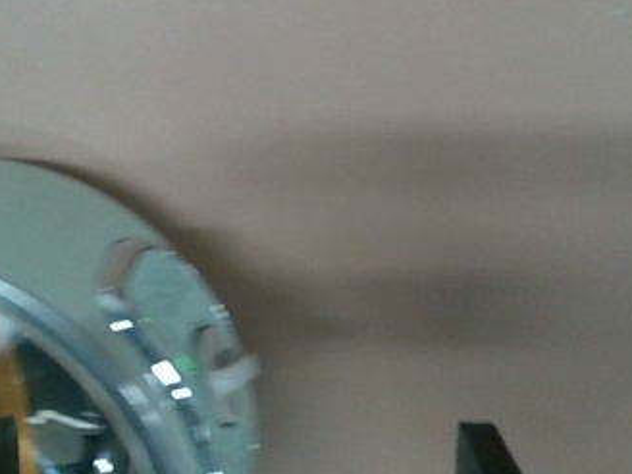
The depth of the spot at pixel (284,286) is 38.1 cm.
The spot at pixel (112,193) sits 36.5 cm from the camera.
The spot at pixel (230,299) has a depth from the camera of 38.2 cm.
